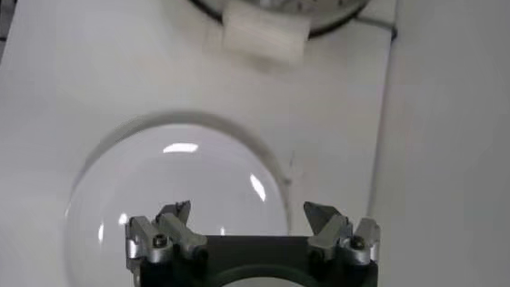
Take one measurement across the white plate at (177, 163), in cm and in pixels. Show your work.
Real size ≈ 29.4 cm
Opposite edges: (65, 249), (260, 161)
Size in pixels = √((260 − 65)² + (249 − 161)²) = 214 px
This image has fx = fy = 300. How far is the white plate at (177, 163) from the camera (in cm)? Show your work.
Depth = focal length × real size ÷ size in pixels = 300 × 29.4 ÷ 214 = 41.2 cm
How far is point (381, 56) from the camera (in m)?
0.52
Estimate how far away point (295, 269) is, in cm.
13.4
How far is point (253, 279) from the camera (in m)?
0.12
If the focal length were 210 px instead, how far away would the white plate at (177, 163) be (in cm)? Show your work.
Depth = focal length × real size ÷ size in pixels = 210 × 29.4 ÷ 214 = 28.9 cm
